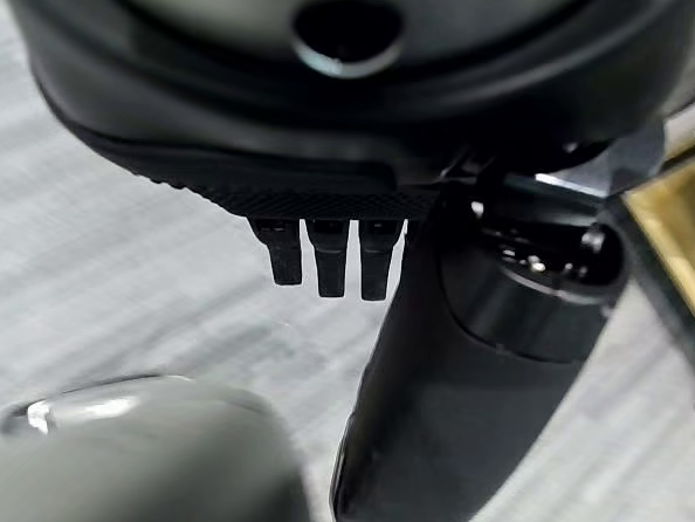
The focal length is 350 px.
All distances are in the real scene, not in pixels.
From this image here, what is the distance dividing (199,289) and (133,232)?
13.4 cm

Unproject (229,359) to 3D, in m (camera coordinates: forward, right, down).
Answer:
(0.567, -0.187, 0.159)

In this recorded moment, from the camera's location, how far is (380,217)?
93 mm

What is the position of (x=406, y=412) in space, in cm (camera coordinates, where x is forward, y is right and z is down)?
(6.6, 1.1, 2.9)

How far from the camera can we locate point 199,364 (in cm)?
55.4

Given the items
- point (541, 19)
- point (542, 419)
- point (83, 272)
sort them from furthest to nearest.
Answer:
point (83, 272) → point (542, 419) → point (541, 19)

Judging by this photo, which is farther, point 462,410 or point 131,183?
point 131,183

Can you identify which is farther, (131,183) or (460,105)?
(131,183)

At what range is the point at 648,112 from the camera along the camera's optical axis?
0.05 metres

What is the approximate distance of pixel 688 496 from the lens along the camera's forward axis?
0.72m

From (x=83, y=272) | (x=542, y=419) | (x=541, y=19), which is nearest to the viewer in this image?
(x=541, y=19)

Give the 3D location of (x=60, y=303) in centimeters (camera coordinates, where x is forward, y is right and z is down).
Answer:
(54.0, -42.2, 6.4)

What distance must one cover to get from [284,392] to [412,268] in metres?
0.57

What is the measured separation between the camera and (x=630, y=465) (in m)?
0.71

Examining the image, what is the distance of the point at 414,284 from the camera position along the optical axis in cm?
6.2

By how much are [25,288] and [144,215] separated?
0.629ft

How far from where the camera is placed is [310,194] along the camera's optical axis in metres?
0.09

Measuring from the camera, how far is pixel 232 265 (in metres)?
0.61

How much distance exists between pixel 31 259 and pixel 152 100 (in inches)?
26.25

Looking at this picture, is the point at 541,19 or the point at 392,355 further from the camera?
the point at 392,355

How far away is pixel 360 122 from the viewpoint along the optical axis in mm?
51

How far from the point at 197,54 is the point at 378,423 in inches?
2.69

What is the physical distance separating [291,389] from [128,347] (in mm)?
252
